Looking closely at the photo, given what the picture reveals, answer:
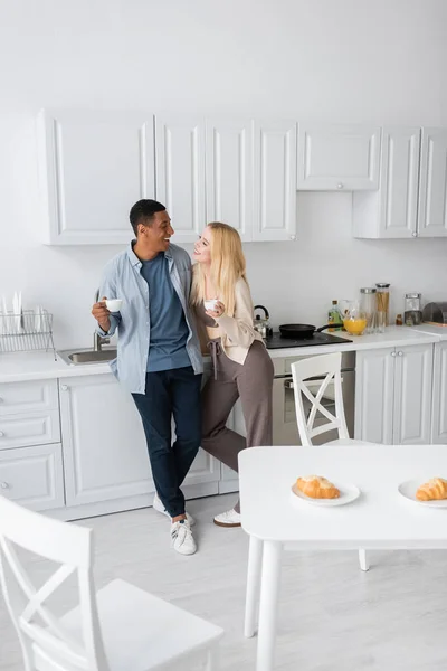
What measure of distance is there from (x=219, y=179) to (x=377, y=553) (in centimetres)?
200

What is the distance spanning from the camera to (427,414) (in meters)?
4.34

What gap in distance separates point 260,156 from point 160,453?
65.1 inches

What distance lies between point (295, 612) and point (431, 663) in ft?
1.78

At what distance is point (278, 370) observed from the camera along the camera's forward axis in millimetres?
3824

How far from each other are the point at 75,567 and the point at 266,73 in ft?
11.0

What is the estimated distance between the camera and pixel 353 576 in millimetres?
3025

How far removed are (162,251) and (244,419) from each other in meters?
1.04

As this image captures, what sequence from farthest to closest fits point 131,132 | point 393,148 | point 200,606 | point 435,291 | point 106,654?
point 435,291, point 393,148, point 131,132, point 200,606, point 106,654

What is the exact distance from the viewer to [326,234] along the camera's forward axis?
4457 mm

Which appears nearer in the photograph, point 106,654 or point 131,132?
point 106,654

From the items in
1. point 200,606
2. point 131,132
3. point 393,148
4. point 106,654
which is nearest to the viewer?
point 106,654

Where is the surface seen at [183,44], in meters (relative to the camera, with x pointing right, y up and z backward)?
(-0.22, 1.59, -3.90)

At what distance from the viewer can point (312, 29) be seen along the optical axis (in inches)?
165

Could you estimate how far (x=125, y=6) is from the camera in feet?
12.3

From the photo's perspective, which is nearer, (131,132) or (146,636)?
(146,636)

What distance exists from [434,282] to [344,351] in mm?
1271

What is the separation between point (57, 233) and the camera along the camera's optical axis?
3459mm

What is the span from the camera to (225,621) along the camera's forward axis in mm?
2705

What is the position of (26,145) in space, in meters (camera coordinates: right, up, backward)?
(-1.01, 0.97, -3.64)

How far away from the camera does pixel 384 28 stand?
14.4ft

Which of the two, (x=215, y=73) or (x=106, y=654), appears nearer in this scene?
(x=106, y=654)

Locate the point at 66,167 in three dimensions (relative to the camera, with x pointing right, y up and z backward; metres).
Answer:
(-0.75, 0.80, -3.40)
